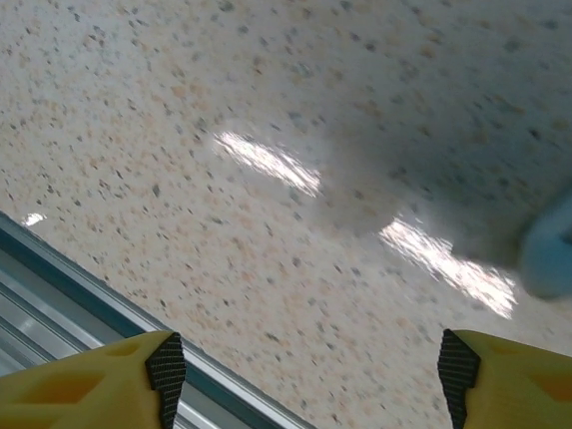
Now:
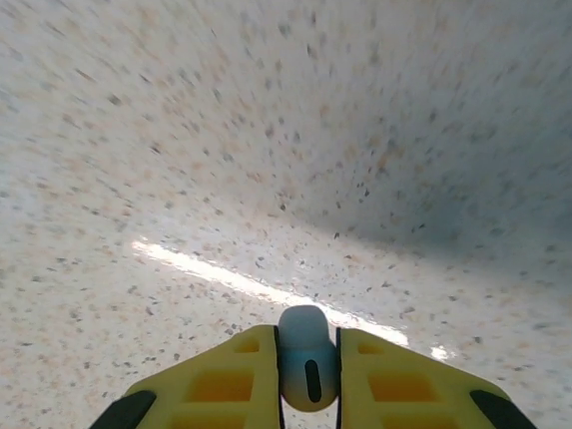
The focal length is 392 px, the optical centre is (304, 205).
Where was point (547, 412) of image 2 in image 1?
out of view
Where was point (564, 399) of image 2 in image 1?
out of view
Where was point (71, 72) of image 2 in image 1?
out of view
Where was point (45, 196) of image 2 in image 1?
[293, 12]
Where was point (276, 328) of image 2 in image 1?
on the gripper
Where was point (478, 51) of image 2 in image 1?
out of view
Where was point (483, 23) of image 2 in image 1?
out of view
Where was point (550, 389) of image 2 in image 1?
out of view
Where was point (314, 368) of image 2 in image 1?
moved
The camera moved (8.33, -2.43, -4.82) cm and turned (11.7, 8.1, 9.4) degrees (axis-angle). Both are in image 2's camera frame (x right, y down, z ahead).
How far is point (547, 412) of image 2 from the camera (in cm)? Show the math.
Match in image 1: out of view, so can't triangulate
Depth ≈ 13.7 cm
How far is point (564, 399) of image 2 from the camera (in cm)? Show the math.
Match in image 1: out of view, so can't triangulate
Depth ≈ 13.5 cm
